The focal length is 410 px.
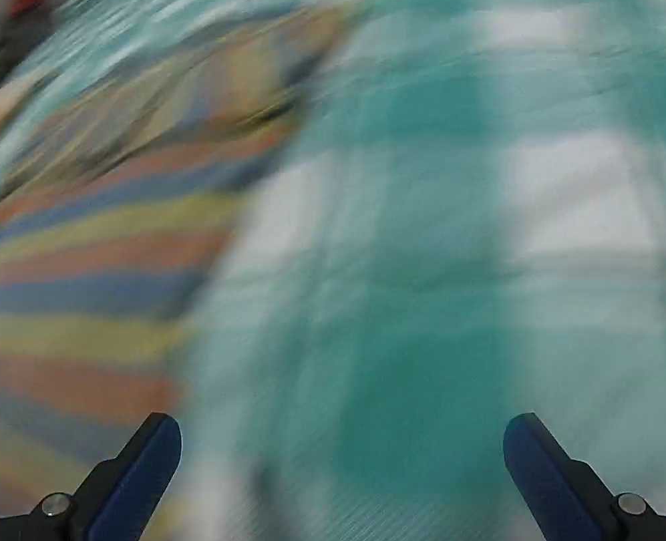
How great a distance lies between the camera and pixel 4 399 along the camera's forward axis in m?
0.188

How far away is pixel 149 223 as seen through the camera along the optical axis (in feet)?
0.736

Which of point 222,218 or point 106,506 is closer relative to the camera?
point 106,506

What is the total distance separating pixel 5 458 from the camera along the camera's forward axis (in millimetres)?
164

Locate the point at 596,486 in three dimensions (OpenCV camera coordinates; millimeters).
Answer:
(55, 44, 63)

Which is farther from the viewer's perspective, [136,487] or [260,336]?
[260,336]

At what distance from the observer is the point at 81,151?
328 mm

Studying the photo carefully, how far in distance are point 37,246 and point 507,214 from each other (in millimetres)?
322

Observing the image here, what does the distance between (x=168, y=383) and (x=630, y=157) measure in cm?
24.3

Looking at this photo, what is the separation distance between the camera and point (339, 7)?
334 mm

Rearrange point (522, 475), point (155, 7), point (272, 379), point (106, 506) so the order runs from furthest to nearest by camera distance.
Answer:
point (155, 7) > point (272, 379) > point (522, 475) > point (106, 506)

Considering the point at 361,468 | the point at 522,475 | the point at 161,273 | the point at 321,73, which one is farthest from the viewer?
the point at 321,73

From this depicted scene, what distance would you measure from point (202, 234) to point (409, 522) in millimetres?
166

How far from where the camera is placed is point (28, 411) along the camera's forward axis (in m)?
0.177

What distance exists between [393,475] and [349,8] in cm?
37.4

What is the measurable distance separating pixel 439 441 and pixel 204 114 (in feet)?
0.852

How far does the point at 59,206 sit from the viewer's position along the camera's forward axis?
28.5 cm

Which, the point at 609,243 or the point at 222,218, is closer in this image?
the point at 609,243

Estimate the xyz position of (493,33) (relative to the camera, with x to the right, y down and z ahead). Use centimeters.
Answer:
(11.3, -17.2, 24.3)

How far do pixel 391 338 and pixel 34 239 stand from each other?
300mm

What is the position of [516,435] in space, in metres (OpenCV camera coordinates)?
(0.048, 0.043, 0.094)

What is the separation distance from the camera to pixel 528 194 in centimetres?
16.8

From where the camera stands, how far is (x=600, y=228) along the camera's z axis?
147mm
